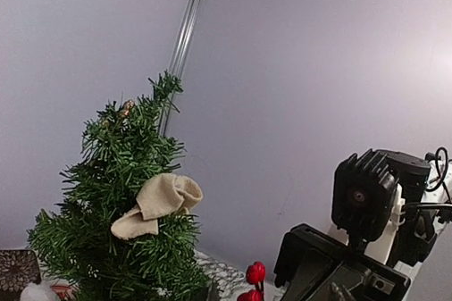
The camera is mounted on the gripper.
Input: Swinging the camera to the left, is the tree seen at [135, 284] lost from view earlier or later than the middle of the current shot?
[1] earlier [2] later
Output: 2
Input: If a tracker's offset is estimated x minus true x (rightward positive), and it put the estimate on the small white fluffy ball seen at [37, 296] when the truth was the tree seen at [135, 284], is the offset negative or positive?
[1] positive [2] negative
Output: 2
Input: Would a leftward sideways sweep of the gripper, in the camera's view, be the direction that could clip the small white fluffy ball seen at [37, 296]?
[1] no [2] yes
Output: 2
